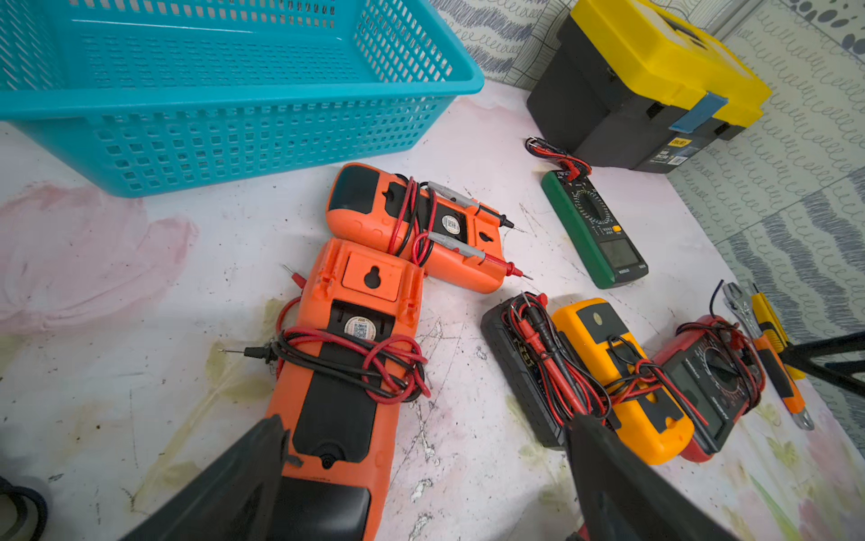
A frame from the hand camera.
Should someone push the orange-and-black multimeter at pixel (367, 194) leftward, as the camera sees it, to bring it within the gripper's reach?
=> no
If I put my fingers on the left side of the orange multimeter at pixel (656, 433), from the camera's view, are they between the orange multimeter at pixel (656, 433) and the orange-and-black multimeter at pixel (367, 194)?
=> yes
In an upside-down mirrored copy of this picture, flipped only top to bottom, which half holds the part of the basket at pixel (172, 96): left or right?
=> left
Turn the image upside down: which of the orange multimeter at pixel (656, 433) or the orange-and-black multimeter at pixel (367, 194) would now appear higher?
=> the orange multimeter
